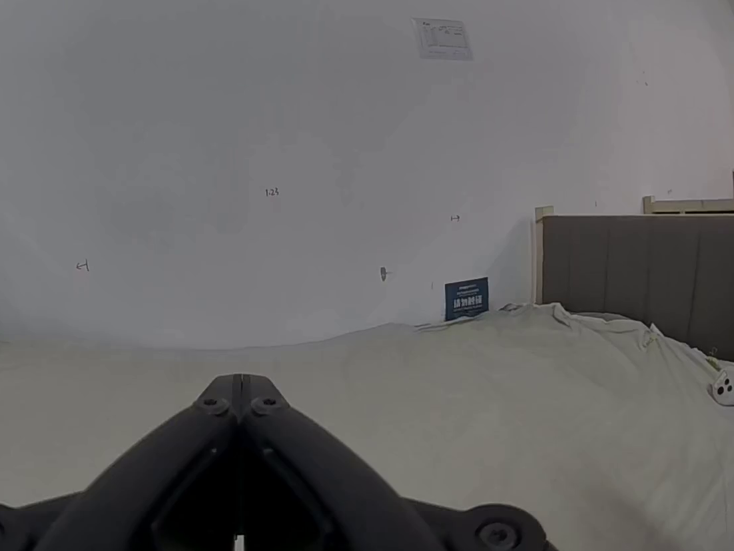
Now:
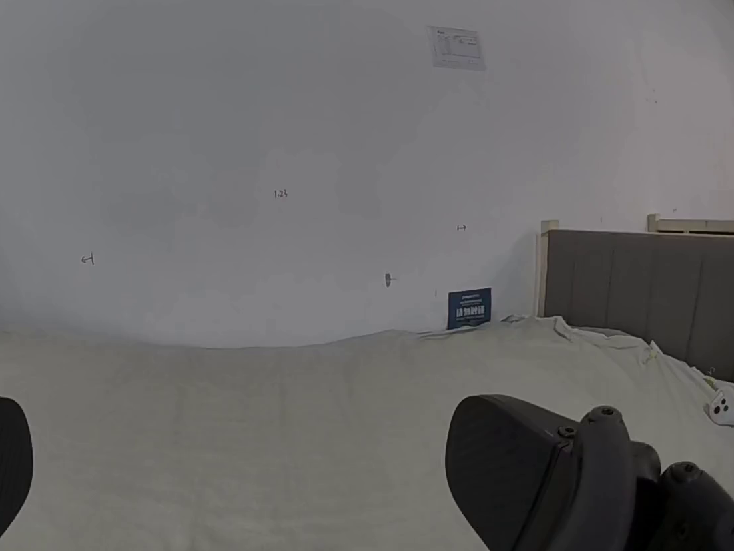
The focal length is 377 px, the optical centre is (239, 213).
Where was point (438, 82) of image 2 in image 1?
[426, 74]
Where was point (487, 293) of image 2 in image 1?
[484, 282]
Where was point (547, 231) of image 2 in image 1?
[541, 218]
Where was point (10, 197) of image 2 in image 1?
[3, 207]
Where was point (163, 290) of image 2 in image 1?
[159, 293]
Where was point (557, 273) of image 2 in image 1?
[554, 259]
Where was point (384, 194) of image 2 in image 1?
[376, 188]
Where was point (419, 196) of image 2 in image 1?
[411, 189]
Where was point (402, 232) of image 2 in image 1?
[396, 225]
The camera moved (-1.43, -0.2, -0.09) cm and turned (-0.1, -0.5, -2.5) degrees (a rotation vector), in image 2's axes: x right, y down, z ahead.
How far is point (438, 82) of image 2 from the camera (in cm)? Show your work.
Same point in image 1: (426, 74)
Lens distortion: too large to triangulate
Depth ≈ 114.6 cm
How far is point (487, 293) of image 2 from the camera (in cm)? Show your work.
Same point in image 1: (484, 282)
Lens distortion: too large to triangulate
Depth ≈ 112.3 cm
